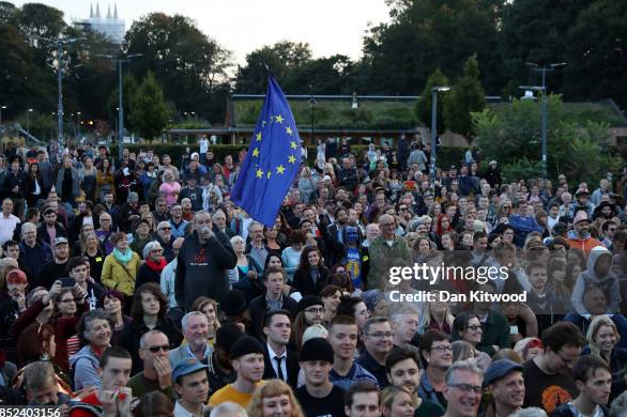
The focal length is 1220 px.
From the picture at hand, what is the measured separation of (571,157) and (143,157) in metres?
13.7

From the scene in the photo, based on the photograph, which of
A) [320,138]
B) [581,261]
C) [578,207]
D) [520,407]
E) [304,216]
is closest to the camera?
[520,407]

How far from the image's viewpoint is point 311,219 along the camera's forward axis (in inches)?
638

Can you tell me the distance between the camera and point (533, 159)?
36322 mm

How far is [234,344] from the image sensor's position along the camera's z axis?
8.08 m

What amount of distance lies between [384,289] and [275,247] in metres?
2.64

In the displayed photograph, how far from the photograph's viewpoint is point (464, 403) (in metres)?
7.01

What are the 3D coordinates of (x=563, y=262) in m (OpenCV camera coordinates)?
(2.65, 0.57, 12.90)

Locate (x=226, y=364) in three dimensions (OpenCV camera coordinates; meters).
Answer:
(-0.63, 1.13, 8.84)

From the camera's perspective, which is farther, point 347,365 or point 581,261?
point 581,261

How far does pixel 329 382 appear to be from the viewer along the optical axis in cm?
797

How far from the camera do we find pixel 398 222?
17199mm

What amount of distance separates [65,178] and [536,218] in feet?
27.4

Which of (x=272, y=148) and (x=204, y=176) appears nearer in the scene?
(x=272, y=148)

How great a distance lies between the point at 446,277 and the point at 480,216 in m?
6.73

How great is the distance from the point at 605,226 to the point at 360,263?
12.3 ft

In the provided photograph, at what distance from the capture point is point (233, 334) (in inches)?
347

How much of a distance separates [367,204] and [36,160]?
6.68 metres

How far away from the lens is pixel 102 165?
944 inches

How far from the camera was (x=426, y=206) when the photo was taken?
69.8 feet

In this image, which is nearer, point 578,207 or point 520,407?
point 520,407

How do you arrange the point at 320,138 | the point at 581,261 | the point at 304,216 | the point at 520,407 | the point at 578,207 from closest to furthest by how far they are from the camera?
the point at 520,407
the point at 581,261
the point at 304,216
the point at 578,207
the point at 320,138

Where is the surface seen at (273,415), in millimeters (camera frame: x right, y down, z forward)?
(-228, 1176, 6910)
